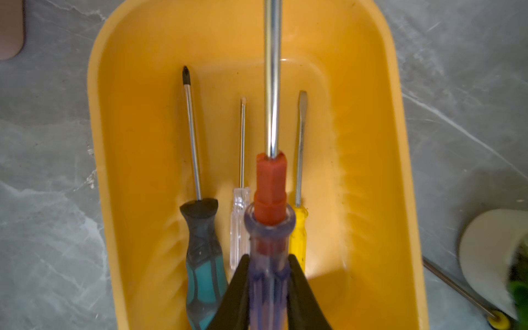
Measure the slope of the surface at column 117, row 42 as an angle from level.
75°
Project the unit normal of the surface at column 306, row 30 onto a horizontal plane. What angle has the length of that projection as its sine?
85°
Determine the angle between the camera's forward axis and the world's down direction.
2°
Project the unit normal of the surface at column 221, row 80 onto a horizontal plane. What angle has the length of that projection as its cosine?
88°
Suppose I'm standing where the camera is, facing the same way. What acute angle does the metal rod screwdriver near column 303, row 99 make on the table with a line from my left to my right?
87°
